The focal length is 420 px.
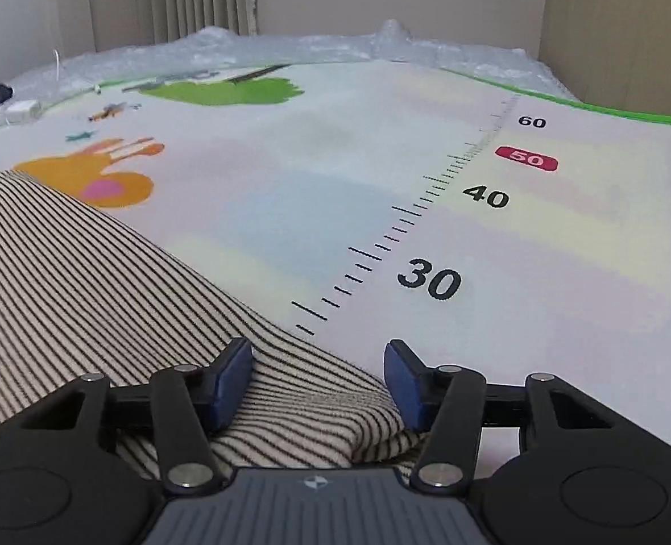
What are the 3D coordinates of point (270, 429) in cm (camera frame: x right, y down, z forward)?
(-1.6, 4.0, 10.2)

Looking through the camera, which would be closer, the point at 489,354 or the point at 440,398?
the point at 440,398

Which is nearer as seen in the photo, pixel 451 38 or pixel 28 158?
pixel 28 158

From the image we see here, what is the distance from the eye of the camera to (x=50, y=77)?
36.90 inches

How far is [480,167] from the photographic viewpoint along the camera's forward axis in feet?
1.011

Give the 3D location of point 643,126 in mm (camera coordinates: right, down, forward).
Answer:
(294, -132, 303)

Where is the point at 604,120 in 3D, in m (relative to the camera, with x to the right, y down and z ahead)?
(0.277, -0.150, 0.348)

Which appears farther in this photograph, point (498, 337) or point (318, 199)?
point (318, 199)

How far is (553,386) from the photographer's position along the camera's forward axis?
3.25 inches

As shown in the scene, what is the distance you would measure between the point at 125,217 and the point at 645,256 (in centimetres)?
33.5

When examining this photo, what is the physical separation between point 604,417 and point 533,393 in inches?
0.69

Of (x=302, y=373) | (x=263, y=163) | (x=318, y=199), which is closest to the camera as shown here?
(x=302, y=373)

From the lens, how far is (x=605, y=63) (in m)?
0.517

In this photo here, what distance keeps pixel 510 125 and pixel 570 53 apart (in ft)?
1.789

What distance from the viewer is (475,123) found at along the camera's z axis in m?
0.390

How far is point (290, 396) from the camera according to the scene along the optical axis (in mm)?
120

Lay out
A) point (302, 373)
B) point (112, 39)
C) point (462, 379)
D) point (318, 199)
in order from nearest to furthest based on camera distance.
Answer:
point (462, 379)
point (302, 373)
point (318, 199)
point (112, 39)

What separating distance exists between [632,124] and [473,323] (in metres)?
0.309

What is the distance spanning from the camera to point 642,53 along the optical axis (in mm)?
386

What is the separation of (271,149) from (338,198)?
100mm

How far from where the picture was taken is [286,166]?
310 mm

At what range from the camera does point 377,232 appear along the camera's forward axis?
0.782 feet
